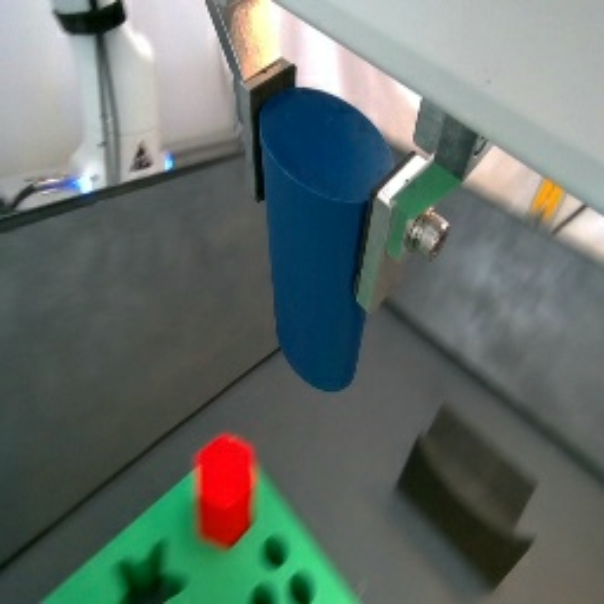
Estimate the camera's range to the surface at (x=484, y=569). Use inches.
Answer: 14.8 in
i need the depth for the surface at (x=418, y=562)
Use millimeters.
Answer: 381 mm
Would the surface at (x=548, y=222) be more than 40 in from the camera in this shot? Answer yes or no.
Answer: No
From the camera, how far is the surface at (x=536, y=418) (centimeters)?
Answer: 52.1 cm
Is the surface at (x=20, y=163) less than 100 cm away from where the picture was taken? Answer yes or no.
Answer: Yes
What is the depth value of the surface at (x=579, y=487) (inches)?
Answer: 18.6 in
